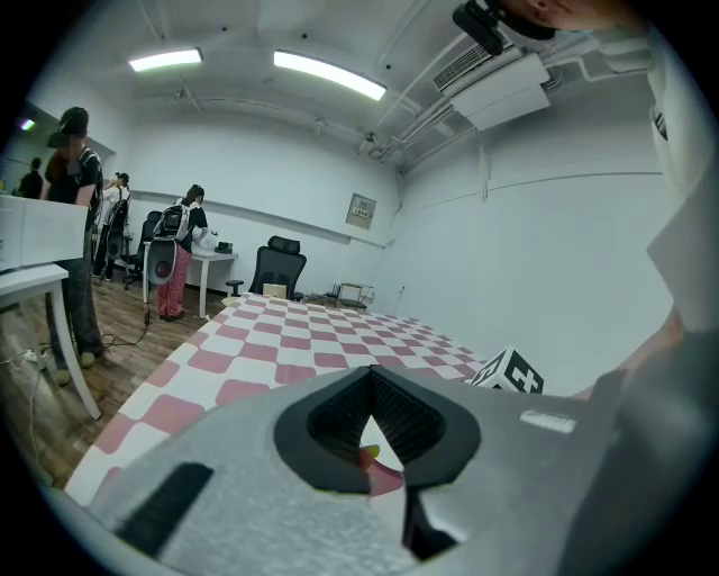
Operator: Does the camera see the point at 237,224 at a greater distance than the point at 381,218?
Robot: no
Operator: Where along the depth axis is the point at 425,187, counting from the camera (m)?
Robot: roughly 2.34 meters
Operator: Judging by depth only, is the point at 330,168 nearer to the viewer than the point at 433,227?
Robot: no
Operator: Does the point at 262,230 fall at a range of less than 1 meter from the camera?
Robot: no
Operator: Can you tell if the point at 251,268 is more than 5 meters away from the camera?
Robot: no
